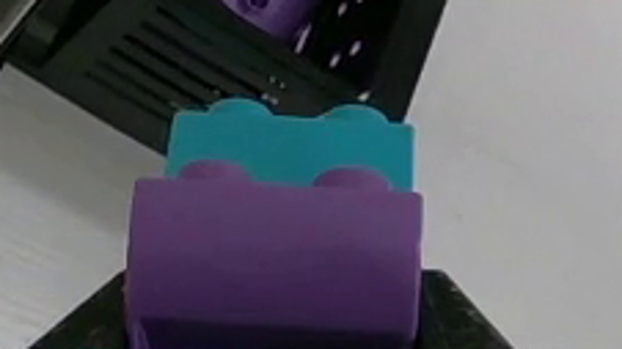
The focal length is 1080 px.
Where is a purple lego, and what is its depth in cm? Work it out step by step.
Pixel: (271, 289)
Edges: (127, 306), (413, 325)
Size in pixels = √((413 - 127)² + (325 - 306)²) = 287 px
True size ≈ 3.1 cm
Depth = focal length · true size / size in pixels = 1080 · 3.1 / 287 = 11.7 cm
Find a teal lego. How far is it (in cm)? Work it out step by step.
Pixel: (284, 147)
Edges: (170, 136), (412, 150)
Size in pixels = √((412 - 170)² + (150 - 136)²) = 242 px
True size ≈ 3.1 cm
Depth = focal length · true size / size in pixels = 1080 · 3.1 / 242 = 13.8 cm
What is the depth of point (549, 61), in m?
0.550
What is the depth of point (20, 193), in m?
0.394
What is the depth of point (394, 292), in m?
0.119
